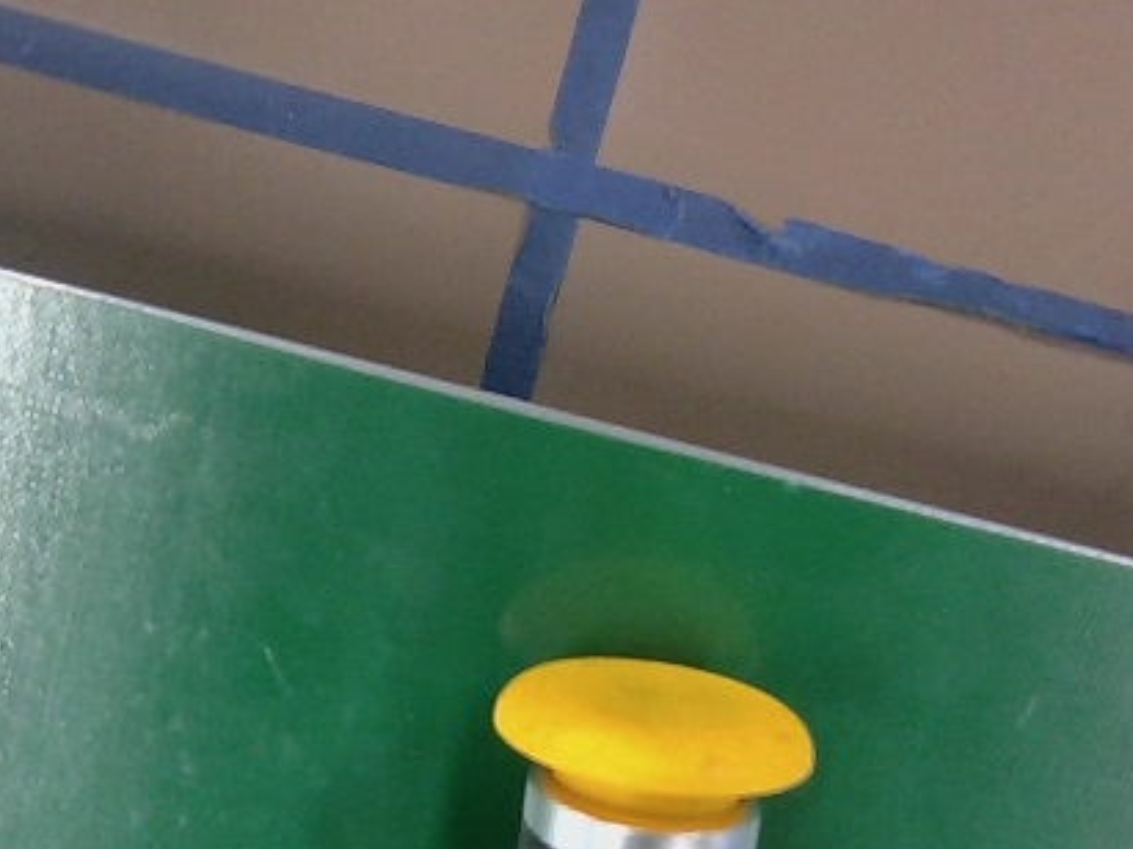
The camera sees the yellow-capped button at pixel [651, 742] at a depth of 15.5 centimeters.
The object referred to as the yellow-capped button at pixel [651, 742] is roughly 4.0 centimeters long.
